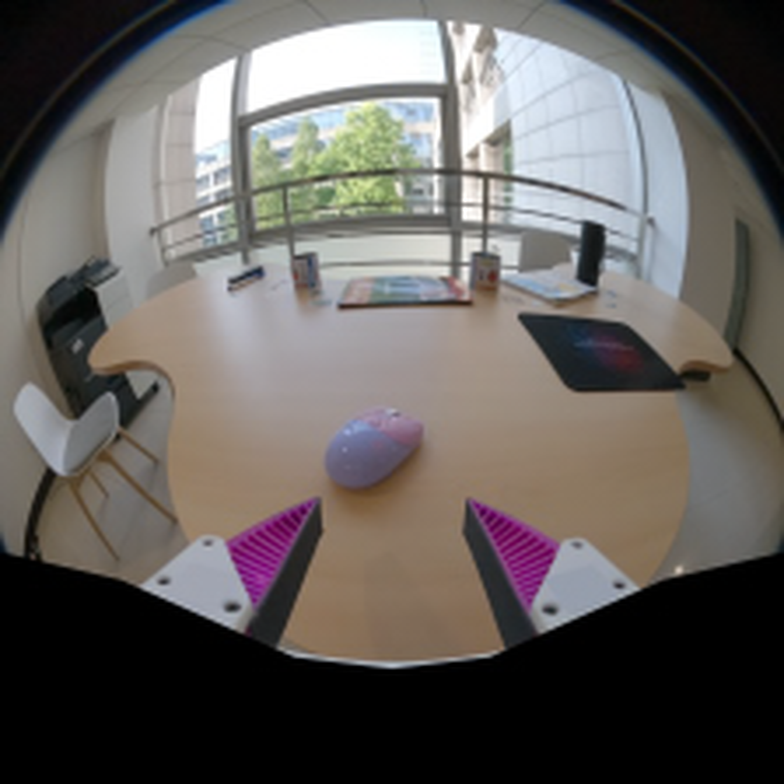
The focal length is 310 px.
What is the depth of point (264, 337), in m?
0.51
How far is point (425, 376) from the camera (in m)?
0.39
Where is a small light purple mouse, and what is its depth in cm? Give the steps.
Position in the image: (372, 446)
Edges: (336, 480), (401, 416)
Size in pixels = √((401 - 336)² + (480 - 416)²) = 91 px
True size ≈ 8.1 cm
Distance from the camera = focal length · true size / size in pixels = 310 · 8.1 / 91 = 27.6 cm
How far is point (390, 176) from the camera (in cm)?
161.8
